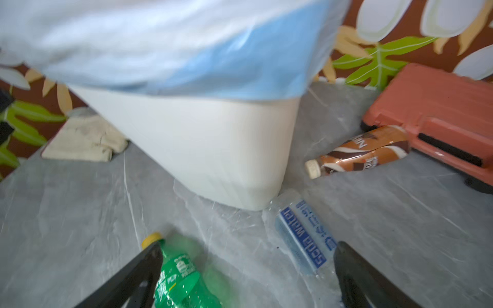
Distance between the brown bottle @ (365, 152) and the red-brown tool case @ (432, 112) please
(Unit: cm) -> Approximately 14.6 cm.
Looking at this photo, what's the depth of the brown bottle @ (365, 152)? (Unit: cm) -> Approximately 28.5 cm.
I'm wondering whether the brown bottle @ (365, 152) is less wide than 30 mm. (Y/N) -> N.
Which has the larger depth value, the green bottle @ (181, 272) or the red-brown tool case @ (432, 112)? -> The red-brown tool case.
